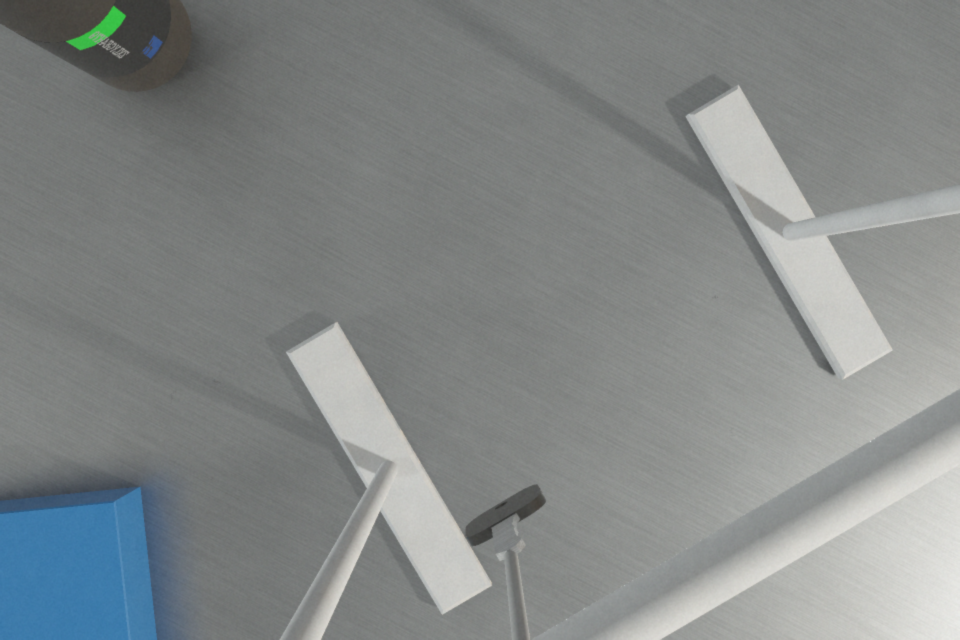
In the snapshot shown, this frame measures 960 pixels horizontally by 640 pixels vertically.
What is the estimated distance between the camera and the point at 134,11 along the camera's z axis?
0.496 metres

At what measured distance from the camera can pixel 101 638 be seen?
1.812 feet

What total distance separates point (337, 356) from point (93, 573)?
0.527 feet

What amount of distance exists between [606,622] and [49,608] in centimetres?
46.0

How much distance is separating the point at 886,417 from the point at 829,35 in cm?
20.4

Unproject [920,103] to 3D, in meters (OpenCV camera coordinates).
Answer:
(0.232, -0.114, 0.588)

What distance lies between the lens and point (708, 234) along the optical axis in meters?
0.590

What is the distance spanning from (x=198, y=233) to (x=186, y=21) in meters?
0.110

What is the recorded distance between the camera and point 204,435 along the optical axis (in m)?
0.592

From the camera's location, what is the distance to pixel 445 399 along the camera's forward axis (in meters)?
0.592

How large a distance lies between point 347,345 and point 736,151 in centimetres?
22.5

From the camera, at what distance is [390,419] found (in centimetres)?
58.1

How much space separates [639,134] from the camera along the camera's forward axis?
1.931 feet

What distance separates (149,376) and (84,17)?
0.670 feet

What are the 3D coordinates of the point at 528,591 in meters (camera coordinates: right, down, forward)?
(0.026, 0.145, 0.594)

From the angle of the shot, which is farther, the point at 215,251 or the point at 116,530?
the point at 215,251

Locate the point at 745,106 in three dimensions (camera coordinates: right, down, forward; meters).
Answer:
(0.137, -0.110, 0.576)

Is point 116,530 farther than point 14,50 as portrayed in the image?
No

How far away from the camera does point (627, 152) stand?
58.9cm

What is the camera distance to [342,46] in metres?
0.587
